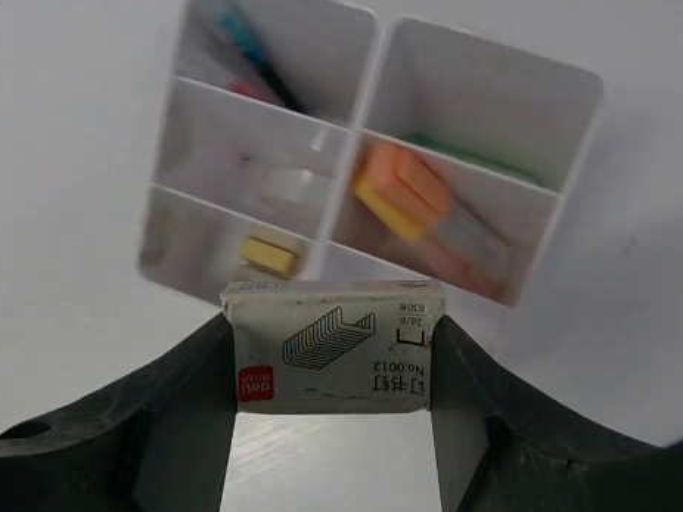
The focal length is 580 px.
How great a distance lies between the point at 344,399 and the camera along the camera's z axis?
0.447 ft

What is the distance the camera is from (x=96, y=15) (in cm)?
42.8

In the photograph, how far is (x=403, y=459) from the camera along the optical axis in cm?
34.0

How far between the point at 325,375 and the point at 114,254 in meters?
0.296

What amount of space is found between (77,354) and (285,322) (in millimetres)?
298

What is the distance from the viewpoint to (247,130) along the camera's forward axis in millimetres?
319

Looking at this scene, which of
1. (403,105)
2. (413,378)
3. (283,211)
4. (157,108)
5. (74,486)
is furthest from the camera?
(157,108)

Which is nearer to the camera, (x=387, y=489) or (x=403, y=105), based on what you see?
(x=403, y=105)

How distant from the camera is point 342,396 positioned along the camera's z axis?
0.446 feet

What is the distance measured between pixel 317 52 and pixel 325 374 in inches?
8.34

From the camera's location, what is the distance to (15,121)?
41.9cm

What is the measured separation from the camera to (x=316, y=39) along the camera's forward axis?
0.288 metres

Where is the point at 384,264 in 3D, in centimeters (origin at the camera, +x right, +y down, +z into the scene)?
(2.0, 0.4, 27.4)

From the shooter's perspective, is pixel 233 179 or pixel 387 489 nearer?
pixel 387 489

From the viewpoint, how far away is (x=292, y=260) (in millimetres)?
351

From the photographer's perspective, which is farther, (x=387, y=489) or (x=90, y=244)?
(x=90, y=244)

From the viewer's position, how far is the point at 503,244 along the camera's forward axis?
32.1cm

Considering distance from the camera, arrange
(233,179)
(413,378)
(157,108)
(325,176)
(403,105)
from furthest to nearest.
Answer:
(157,108) > (233,179) > (325,176) > (403,105) > (413,378)

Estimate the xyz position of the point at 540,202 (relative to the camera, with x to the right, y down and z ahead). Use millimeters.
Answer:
(88, -24, 253)

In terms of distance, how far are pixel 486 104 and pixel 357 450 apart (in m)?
0.210

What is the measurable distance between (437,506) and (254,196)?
0.220 metres

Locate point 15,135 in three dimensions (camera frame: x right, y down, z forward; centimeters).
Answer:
(-23.3, -8.7, 41.7)

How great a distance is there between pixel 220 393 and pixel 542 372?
261mm
